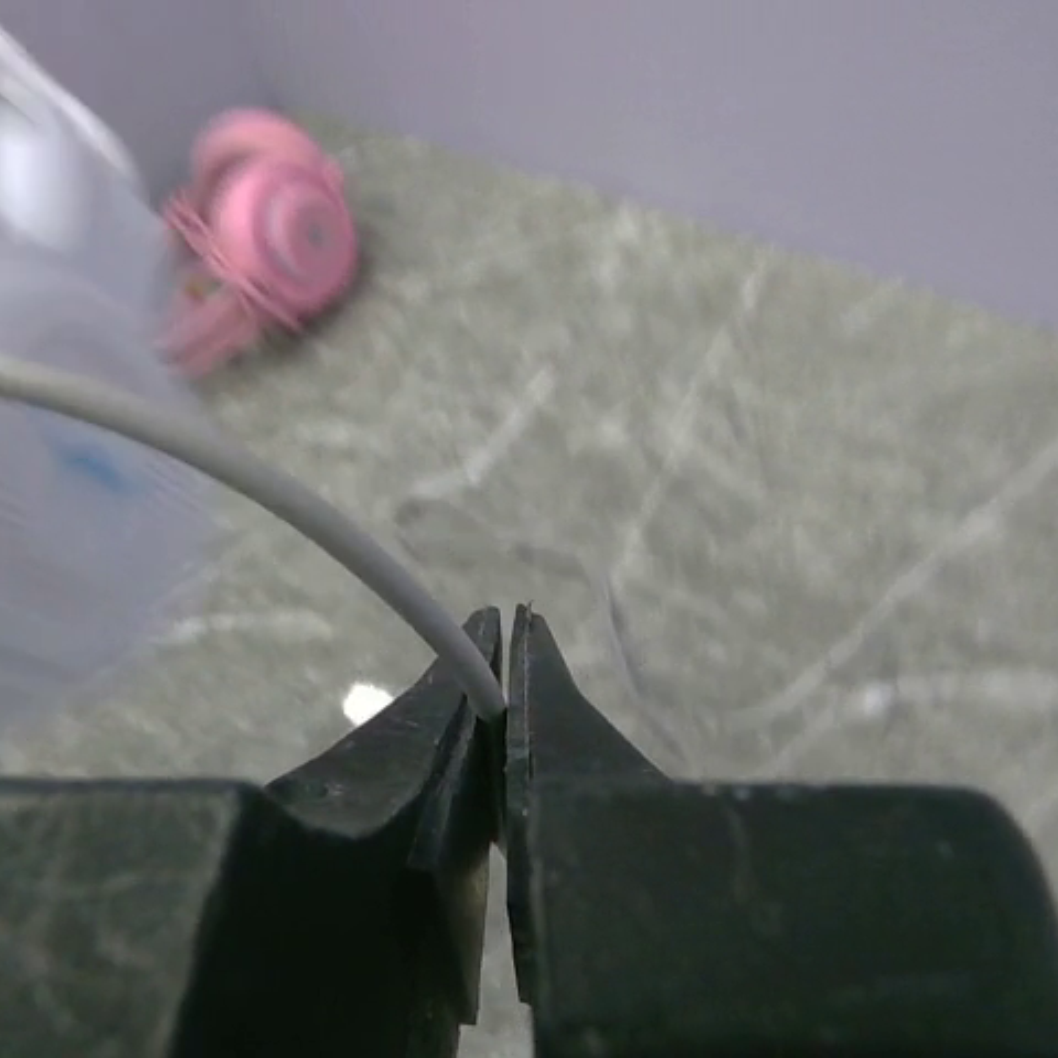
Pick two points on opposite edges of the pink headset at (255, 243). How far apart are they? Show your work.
Actual size ≈ 12.7 cm
Opposite edges: (184, 243), (355, 243)
Apparent size = 355 - 184 = 171 px
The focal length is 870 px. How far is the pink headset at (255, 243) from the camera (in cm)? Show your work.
Distance = focal length · actual size / apparent size = 870 · 12.7 / 171 = 64.6 cm
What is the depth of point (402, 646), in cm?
48.2
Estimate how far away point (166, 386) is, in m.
0.179
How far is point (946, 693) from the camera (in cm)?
41.0
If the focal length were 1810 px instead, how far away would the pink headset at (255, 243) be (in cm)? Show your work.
Distance = focal length · actual size / apparent size = 1810 · 12.7 / 171 = 134.4 cm
